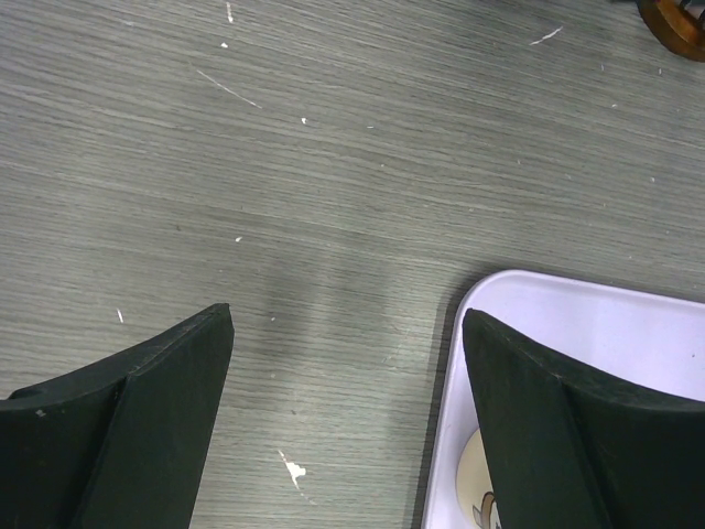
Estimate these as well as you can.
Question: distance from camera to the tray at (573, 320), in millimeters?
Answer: 259 mm

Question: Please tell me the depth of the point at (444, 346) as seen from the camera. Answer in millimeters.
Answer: 246 mm

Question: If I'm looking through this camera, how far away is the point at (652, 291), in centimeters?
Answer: 27.4 cm

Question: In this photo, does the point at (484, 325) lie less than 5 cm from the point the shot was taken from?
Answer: no

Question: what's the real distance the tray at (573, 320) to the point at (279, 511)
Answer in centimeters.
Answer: 20.1 cm

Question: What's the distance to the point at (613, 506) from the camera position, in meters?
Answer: 0.068 m

